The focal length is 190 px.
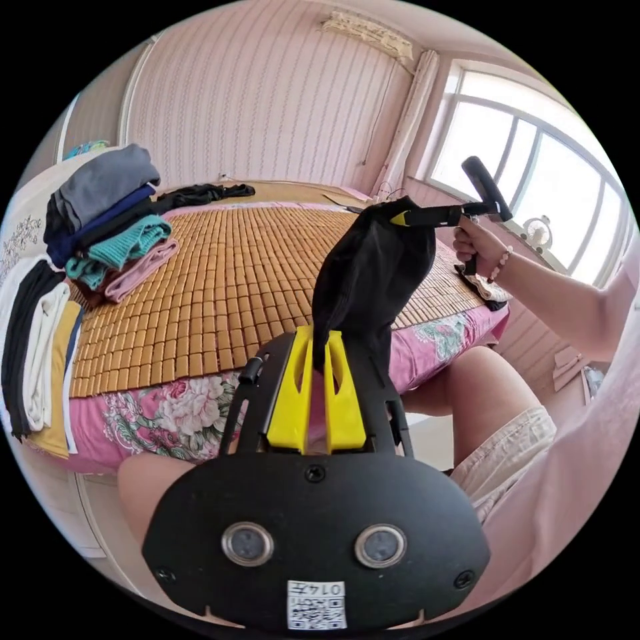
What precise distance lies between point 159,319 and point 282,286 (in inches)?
13.58

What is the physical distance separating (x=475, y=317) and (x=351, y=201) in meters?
1.50

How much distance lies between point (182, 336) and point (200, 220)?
78.4 centimetres

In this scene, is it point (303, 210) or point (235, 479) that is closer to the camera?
point (235, 479)

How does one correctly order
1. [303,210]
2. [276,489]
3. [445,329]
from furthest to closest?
[303,210] > [445,329] > [276,489]

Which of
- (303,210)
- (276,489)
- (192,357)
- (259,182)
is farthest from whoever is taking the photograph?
(259,182)

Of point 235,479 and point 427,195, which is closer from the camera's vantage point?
point 235,479

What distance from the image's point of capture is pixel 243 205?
1016mm

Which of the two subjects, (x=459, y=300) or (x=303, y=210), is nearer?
(x=459, y=300)

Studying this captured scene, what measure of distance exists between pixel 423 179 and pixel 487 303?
232.0cm

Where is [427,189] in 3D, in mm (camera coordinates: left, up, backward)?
(-1383, 1795, -1845)

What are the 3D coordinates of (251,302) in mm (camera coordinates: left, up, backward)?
(183, 60, -462)

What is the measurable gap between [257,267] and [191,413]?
0.46m

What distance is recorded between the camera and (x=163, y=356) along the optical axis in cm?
30.9

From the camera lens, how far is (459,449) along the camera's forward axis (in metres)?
0.33

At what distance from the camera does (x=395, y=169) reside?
190.4cm

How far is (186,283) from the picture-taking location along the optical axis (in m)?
0.46

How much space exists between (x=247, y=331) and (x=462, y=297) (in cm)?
91.9

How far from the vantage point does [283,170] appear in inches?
71.59

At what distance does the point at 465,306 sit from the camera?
2.285ft

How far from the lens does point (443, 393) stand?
51.6 cm

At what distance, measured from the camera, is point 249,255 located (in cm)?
60.8

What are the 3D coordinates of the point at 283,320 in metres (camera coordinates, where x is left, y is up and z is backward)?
(0.094, 0.013, -0.445)
